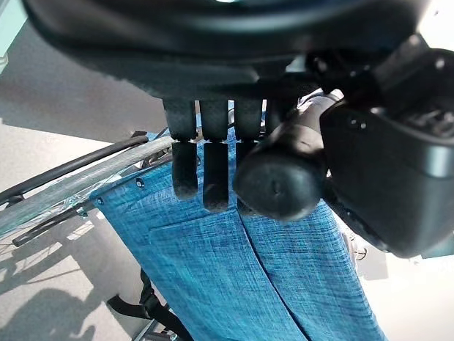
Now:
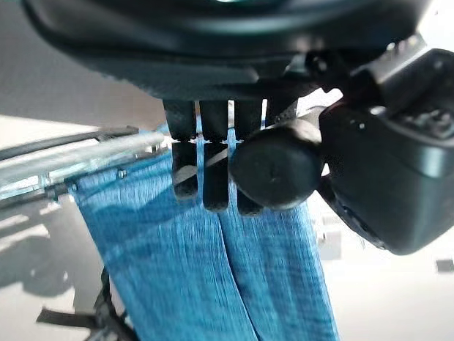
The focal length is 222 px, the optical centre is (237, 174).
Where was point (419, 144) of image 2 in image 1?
on the gripper
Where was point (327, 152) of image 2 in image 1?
on the gripper
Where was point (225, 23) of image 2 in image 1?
on the gripper
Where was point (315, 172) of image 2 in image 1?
on the gripper
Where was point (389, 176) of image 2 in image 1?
on the gripper
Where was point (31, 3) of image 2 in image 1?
on the gripper
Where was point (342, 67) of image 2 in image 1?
on the gripper
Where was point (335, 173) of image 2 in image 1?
on the gripper
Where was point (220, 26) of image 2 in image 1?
on the gripper
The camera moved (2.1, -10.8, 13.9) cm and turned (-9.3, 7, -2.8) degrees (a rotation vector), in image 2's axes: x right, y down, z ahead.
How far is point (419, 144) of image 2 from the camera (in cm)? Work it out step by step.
In image 1: it moves with the camera, so can't triangulate
Estimated depth ≈ 4.9 cm
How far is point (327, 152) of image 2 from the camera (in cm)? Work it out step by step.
In image 1: it moves with the camera, so can't triangulate
Estimated depth ≈ 7.2 cm
